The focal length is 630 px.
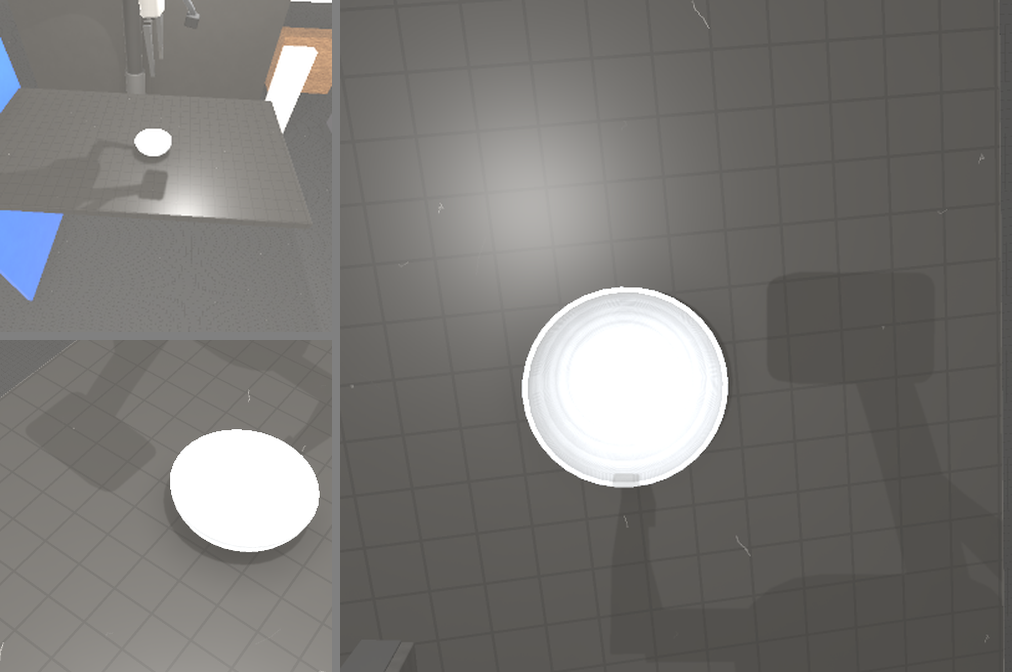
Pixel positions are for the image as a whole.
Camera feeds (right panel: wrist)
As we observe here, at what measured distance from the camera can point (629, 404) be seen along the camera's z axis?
16.45 inches

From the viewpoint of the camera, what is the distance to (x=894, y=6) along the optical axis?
1.317ft

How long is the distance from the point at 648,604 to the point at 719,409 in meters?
0.16

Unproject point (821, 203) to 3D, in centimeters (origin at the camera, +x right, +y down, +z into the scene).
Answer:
(9.4, -8.6, 41.6)

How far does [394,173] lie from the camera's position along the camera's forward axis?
0.38 m

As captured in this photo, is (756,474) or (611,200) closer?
(611,200)

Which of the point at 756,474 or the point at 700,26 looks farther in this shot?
the point at 756,474

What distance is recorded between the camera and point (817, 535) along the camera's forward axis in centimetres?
45.2

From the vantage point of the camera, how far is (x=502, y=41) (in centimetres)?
37.8

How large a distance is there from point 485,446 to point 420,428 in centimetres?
4.4

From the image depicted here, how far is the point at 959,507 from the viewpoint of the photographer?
0.46 metres

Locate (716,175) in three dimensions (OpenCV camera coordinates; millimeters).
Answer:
(26, -102, 405)

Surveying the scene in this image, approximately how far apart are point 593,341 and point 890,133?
0.23m

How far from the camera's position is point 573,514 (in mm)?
429

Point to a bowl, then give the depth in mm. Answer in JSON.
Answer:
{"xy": [625, 387], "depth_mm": 416}

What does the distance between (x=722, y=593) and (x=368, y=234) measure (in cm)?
33.7

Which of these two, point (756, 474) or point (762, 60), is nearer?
point (762, 60)

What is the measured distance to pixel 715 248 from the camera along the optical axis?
0.41 meters
